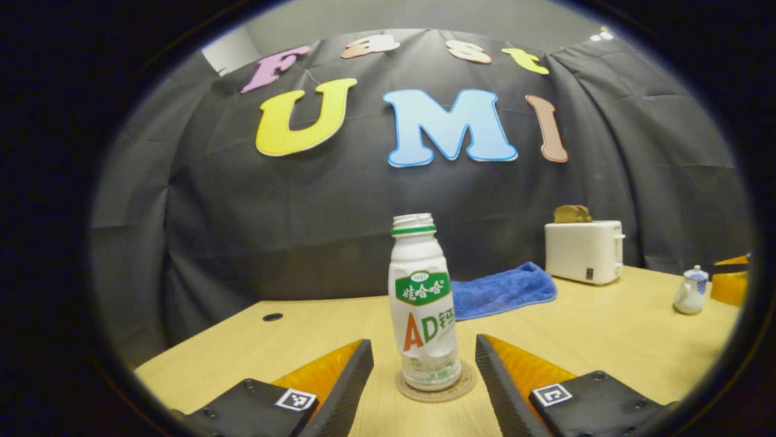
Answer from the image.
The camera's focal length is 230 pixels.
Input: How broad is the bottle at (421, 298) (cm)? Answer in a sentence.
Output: To grasp the bottle at (421, 298), the gripper must open about 5.6 cm.
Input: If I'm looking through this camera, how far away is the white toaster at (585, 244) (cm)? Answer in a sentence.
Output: Measured from the camera, the white toaster at (585, 244) is 46.0 cm away.
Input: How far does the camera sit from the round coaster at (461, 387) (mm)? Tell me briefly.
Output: The round coaster at (461, 387) sits 210 mm from the camera.
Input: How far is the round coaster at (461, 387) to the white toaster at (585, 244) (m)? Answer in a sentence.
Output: Measured in 3D, the distance from the round coaster at (461, 387) to the white toaster at (585, 244) is 0.486 m.
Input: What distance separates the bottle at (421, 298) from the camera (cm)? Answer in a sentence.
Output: Measured from the camera, the bottle at (421, 298) is 18.5 cm away.
